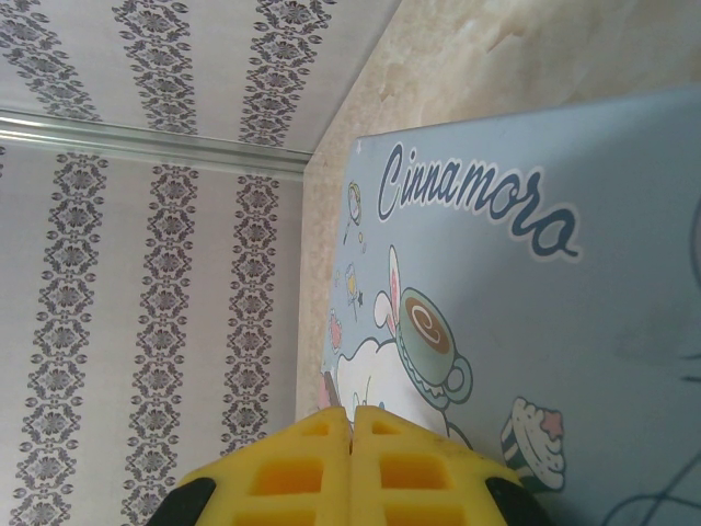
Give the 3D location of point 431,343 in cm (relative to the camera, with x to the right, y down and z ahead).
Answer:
(1.9, 1.8, 10.3)

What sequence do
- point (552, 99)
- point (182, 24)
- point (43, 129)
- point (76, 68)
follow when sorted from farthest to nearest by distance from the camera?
point (43, 129)
point (76, 68)
point (182, 24)
point (552, 99)

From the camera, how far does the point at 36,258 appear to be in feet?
2.03

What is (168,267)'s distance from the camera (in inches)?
26.54

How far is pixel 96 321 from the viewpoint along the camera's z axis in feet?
2.08

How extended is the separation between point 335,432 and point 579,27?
16.9 cm

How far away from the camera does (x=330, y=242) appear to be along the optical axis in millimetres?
506

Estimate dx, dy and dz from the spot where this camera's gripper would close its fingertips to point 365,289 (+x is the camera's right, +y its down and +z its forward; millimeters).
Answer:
(4, -28, 51)

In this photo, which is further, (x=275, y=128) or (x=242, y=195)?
(x=242, y=195)

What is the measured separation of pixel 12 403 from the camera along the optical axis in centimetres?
59.0

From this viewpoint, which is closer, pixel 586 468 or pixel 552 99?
pixel 586 468

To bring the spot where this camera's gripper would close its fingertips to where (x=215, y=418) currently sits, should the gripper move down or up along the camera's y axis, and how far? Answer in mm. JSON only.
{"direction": "down", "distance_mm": 198}

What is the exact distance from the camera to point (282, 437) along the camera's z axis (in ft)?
0.25

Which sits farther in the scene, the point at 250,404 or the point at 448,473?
the point at 250,404

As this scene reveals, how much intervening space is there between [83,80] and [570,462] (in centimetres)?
64.9

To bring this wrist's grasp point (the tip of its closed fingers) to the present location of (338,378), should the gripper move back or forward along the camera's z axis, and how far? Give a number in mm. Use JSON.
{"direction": "forward", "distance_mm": 72}

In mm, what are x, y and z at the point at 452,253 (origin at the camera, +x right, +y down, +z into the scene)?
(23, -3, 96)

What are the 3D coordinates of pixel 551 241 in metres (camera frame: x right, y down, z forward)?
(0.033, -0.004, 0.071)

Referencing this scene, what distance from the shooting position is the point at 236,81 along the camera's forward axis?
1.737 ft

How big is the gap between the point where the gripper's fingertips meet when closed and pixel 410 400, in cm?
2.4

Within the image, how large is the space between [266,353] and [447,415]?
633 mm

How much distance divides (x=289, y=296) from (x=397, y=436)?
0.66m

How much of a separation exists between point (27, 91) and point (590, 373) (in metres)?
0.72

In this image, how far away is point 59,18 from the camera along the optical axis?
0.42 meters

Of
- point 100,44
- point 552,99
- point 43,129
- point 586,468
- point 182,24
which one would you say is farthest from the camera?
point 43,129

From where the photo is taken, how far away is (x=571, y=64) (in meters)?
0.16

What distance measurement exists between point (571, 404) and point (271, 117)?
61.8cm
